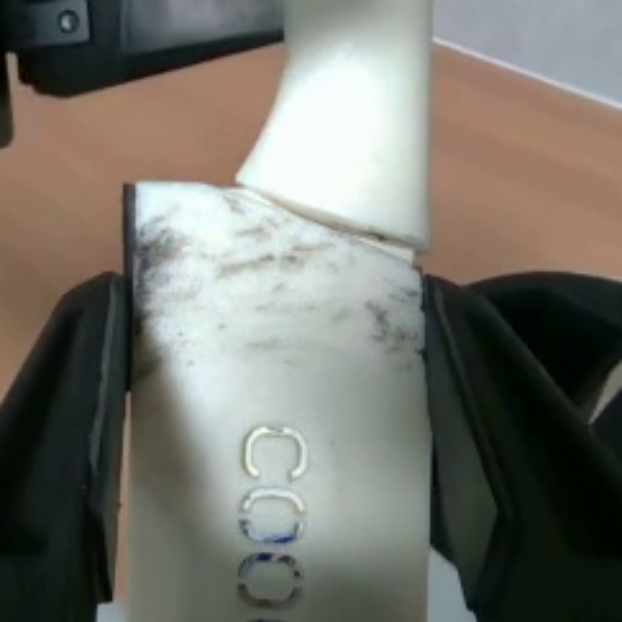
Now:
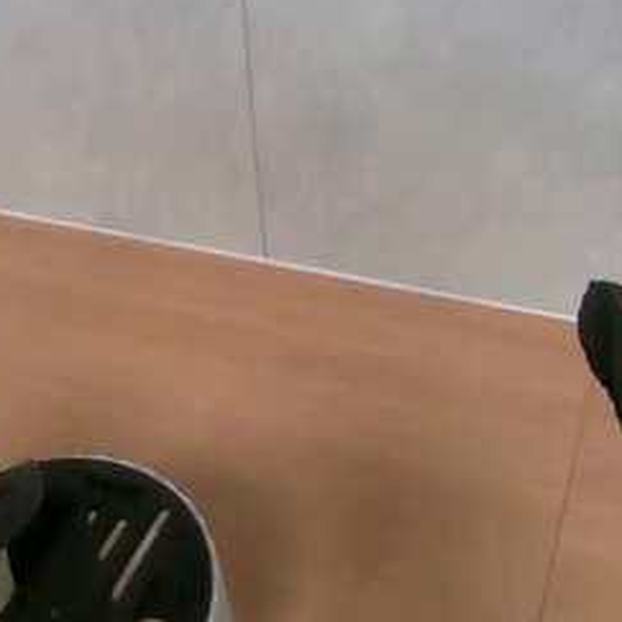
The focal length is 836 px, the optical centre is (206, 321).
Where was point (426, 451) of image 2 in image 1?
out of view
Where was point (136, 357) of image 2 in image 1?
[520, 203]
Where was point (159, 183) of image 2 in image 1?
[584, 10]
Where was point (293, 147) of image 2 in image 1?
out of view
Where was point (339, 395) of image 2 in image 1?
out of view
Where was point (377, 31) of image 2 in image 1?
out of view
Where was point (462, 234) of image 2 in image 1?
out of view
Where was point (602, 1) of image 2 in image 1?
out of view
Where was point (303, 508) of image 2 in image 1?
out of view
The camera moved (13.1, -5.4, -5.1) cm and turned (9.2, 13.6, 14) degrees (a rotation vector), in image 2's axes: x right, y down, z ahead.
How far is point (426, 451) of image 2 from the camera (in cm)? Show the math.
Match in image 1: out of view, so can't triangulate
Estimated depth: about 61.9 cm
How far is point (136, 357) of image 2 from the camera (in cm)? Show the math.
Match in image 1: (520, 203)
Lens distortion: small
Corrected for the turn = (520, 203) rotated by (-9.2, -13.6, -14) degrees = (288, 296)
Disparity in x = 288 - 136 = 152 px
Pixels from centre = 288 - 206 = 82 px
Depth = (focal length * move right - pixels from centre * move ahead) / disparity = (836 * 13.1 - 82 * (-5.1)) / 152 = (10951.6 - (-418.2)) / 152 = 11369.8 / 152 = 74.8 cm
